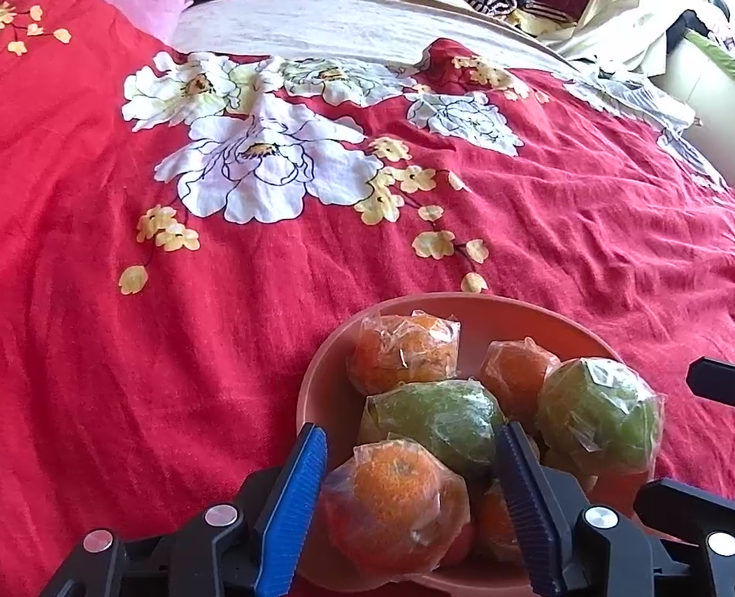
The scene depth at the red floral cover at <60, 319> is 17.2 cm.
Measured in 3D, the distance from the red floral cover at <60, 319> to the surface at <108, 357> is 4.2 cm.
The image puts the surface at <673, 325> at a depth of 22.8 cm.
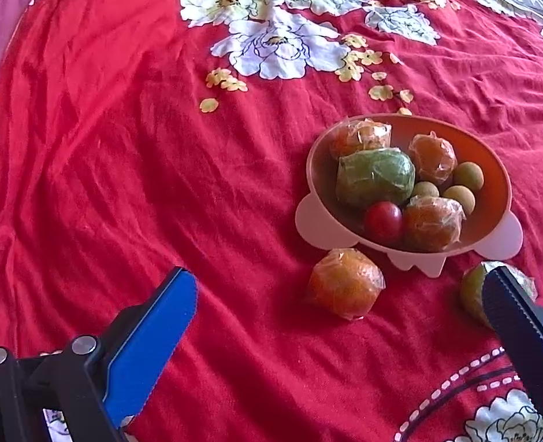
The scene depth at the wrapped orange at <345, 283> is 18.9 cm.
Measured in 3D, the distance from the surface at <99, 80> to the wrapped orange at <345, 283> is 28.6 cm.
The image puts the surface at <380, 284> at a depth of 19.6 cm.
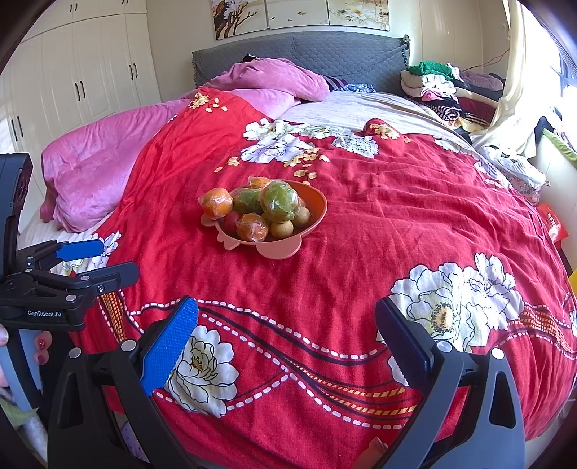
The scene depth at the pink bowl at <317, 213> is 26.7 cm.
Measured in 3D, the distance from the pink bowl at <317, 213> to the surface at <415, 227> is 12.4 cm.
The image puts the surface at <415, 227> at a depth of 23.6 cm.
